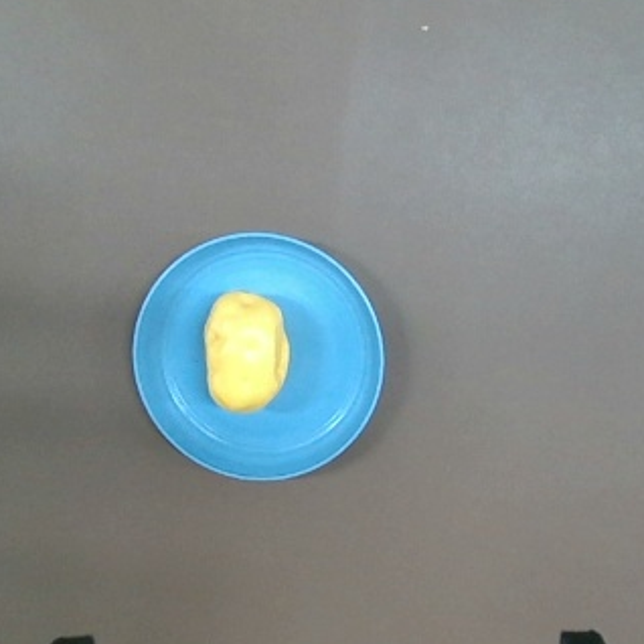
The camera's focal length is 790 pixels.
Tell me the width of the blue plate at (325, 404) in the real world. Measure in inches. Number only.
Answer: 7.8
